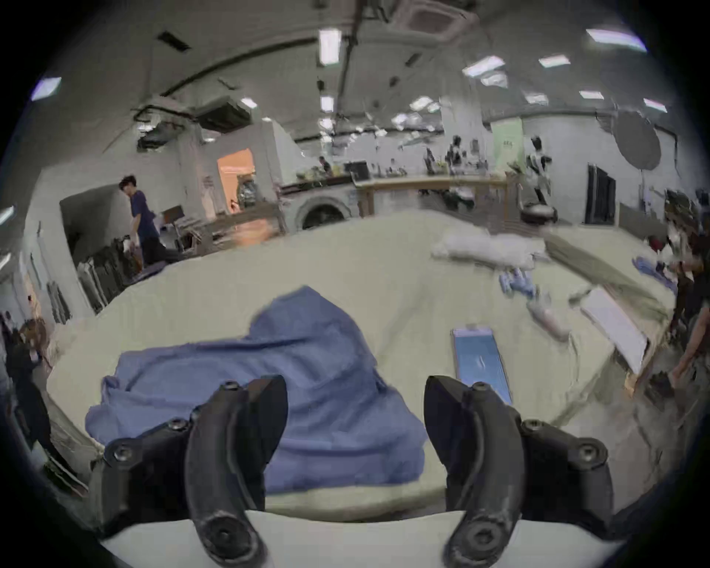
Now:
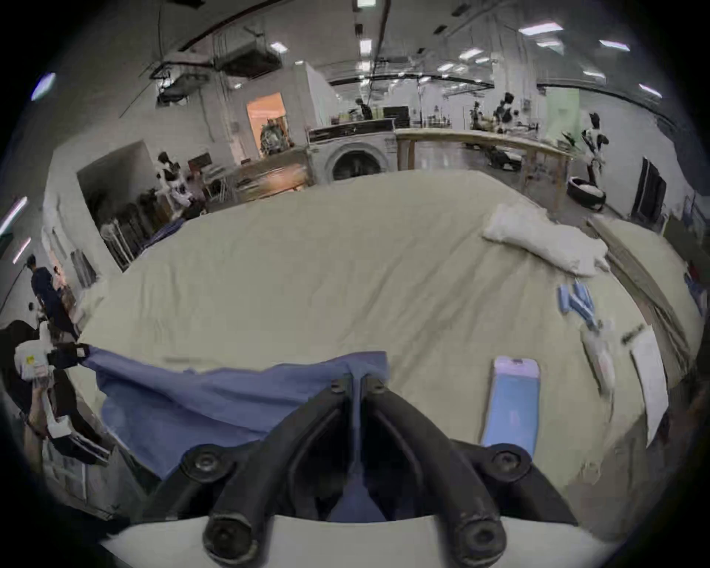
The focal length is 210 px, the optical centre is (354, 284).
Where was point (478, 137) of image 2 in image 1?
[431, 181]
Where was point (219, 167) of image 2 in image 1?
[192, 220]
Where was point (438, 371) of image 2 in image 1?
[409, 348]
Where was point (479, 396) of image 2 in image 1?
[448, 359]
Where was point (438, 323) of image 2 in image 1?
[402, 317]
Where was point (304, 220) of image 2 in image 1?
[282, 261]
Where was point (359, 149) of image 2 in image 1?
[325, 203]
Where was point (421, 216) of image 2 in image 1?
[382, 249]
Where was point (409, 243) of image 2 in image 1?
[373, 269]
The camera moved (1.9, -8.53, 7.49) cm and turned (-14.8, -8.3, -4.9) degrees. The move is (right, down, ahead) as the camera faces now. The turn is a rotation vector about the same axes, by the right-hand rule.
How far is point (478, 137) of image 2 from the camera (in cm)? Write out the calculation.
Match in image 1: (431, 181)
Lens distortion: too large to triangulate
Estimated depth ≈ 109.5 cm
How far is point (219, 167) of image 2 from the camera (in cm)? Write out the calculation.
Match in image 1: (192, 220)
Lens distortion: too large to triangulate
Estimated depth ≈ 439.3 cm
